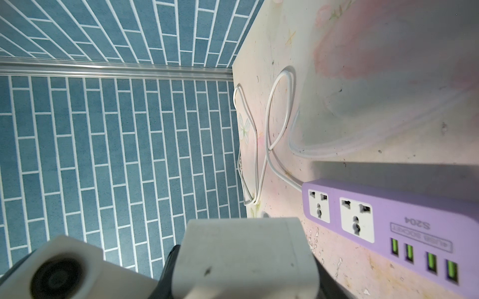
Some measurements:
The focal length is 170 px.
Determine where the purple plastic power strip lies with respect to the gripper's fingertips, reporting x, y, z in centimeters with camera axes x forward, y right, z down.
1.9, 12.8, -0.7
